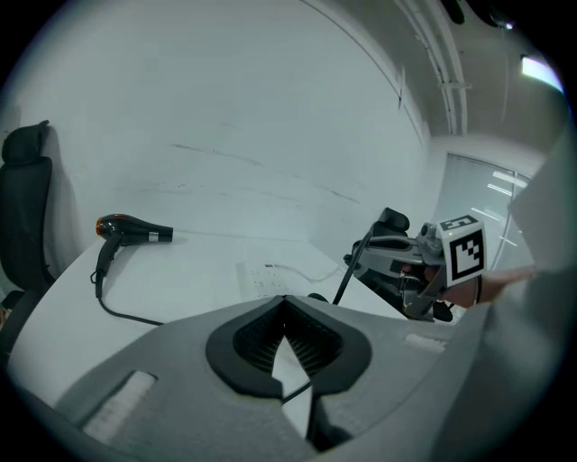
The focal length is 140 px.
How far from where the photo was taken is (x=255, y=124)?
0.423 metres

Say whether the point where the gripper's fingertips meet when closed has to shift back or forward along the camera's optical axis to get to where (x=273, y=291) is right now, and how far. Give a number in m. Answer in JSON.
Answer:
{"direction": "forward", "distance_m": 0.189}

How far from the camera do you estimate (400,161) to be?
3.182 feet

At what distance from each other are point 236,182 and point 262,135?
8.09 inches

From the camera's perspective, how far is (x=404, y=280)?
0.569 feet

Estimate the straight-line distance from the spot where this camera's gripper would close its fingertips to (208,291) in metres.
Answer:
0.248

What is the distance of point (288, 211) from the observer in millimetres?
630

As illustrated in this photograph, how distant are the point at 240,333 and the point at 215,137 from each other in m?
0.541

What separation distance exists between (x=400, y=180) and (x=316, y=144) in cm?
111.1

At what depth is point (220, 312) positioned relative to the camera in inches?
2.92

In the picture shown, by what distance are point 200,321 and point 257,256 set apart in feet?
1.327

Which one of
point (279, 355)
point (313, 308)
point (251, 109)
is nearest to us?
point (313, 308)

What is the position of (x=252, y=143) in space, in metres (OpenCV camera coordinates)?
(-0.130, -0.319, 0.449)

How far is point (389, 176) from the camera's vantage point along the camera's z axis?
3.082ft

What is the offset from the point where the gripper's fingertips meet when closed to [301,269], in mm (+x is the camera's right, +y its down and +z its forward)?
(41, 87, 357)

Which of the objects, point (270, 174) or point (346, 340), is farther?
point (270, 174)

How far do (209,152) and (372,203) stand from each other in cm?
107.6

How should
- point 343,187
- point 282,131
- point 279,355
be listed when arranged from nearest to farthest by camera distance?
point 279,355, point 282,131, point 343,187

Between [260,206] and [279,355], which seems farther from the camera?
[260,206]

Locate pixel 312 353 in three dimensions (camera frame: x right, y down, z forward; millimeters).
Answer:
(16, 81, 70)

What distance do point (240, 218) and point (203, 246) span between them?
0.185 m

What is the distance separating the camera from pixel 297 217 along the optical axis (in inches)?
26.21

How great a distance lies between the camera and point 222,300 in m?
0.249

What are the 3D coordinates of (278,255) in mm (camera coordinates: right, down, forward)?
(-37, 100, 513)

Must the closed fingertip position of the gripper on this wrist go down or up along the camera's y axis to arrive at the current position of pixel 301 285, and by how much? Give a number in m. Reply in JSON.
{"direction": "down", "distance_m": 0.111}

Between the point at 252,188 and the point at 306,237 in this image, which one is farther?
the point at 306,237

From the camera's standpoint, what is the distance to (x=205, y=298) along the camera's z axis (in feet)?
0.783
